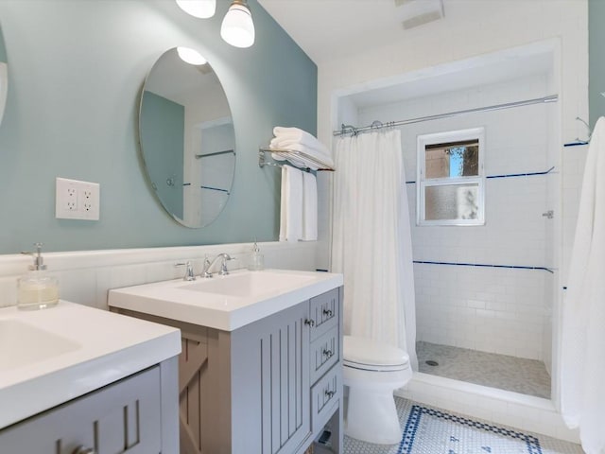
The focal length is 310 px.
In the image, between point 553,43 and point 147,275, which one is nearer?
point 147,275

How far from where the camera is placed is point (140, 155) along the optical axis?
3.94 ft

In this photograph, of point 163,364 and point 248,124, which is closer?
point 163,364

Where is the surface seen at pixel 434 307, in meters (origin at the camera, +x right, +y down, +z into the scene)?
(1.26, 0.77, 2.97)

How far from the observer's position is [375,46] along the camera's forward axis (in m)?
2.24

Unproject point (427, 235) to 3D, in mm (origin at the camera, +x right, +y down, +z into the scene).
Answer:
(1219, 87, 3016)

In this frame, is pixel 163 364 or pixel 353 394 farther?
pixel 353 394

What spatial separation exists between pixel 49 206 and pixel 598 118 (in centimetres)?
228

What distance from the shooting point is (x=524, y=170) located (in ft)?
8.61

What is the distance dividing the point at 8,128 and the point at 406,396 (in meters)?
2.39

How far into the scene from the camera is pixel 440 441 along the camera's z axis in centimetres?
164

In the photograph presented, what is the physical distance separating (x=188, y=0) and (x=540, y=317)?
321 centimetres

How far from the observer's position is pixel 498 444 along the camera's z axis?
1632mm

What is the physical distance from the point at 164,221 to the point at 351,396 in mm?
1368

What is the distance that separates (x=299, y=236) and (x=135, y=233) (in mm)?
1049

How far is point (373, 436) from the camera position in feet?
5.38

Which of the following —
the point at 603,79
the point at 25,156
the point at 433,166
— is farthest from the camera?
the point at 433,166

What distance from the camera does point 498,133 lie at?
273 centimetres

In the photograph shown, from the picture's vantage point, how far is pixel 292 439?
3.53 ft

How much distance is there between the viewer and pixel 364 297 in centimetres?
220

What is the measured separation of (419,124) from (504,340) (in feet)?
6.90

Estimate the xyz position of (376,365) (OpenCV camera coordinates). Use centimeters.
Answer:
(39, 72, 161)

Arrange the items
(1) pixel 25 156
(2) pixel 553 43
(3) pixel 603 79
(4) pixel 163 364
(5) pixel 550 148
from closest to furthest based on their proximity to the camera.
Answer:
(4) pixel 163 364 < (1) pixel 25 156 < (3) pixel 603 79 < (2) pixel 553 43 < (5) pixel 550 148
